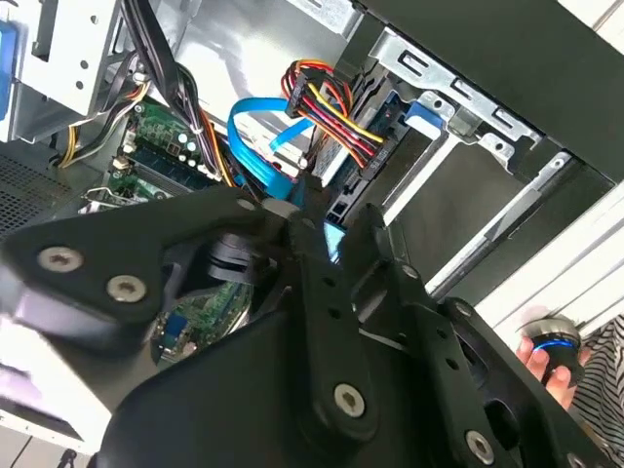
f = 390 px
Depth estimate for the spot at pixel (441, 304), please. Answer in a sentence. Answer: The photo places the spot at pixel (441, 304) at a depth of 4.8 inches.
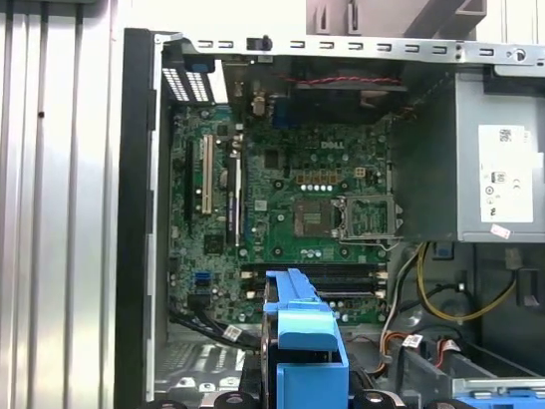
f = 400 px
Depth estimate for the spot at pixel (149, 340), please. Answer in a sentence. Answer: The photo places the spot at pixel (149, 340) at a depth of 11.0 inches.
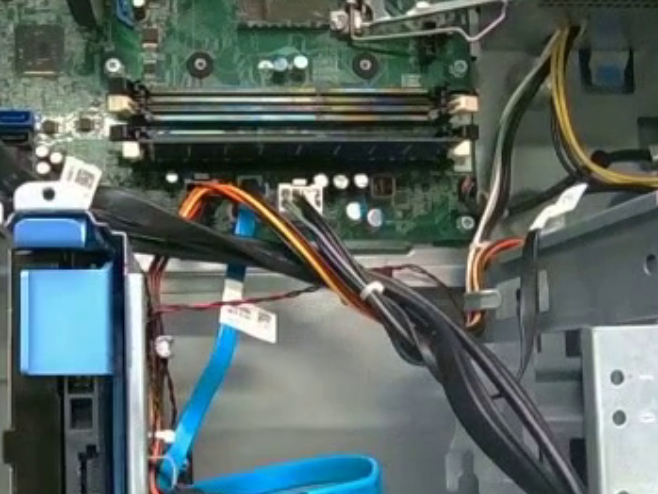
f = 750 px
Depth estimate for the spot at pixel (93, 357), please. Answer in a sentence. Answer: The photo places the spot at pixel (93, 357) at a depth of 6.9 inches.
